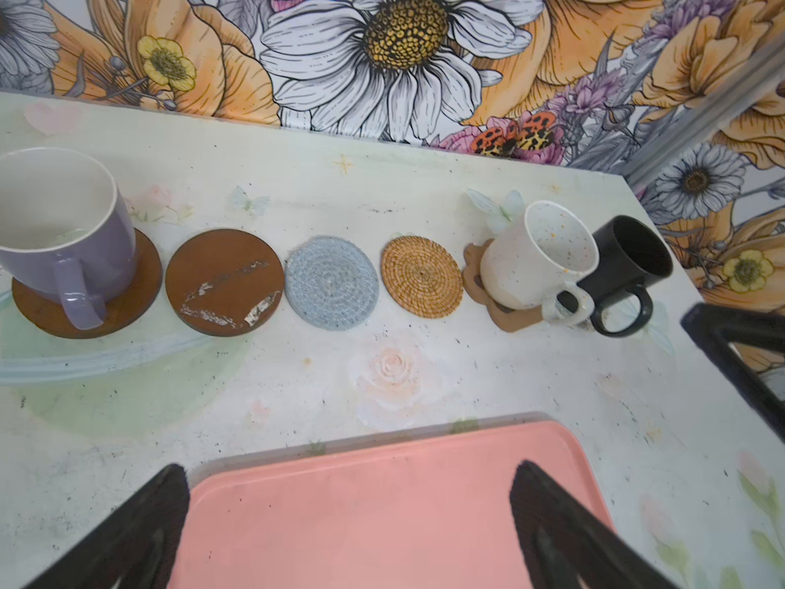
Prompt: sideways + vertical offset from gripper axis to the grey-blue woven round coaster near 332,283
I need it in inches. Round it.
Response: 1 in to the left, 3 in down.

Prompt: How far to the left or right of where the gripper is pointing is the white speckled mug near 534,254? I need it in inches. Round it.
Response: 7 in to the right.

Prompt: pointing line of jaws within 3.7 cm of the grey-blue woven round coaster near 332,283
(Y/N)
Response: N.

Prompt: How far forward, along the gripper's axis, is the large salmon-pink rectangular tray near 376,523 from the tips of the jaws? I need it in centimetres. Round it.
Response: ~11 cm.

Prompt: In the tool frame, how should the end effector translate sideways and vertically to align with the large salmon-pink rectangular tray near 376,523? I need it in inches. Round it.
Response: 1 in to the right, 8 in down.

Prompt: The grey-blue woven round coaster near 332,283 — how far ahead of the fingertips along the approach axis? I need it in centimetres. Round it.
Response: ~27 cm.

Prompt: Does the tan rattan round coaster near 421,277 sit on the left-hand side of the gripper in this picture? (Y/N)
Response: N.

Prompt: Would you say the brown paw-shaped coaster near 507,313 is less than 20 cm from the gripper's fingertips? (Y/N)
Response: N.

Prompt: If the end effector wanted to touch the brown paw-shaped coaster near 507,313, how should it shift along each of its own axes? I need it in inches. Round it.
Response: 8 in to the right, 5 in down, 12 in forward.

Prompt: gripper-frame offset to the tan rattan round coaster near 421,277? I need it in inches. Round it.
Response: 3 in to the right, 3 in down, 12 in forward.

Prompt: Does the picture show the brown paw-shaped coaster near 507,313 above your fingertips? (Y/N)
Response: Y.

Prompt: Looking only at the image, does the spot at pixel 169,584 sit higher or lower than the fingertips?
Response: Lower.

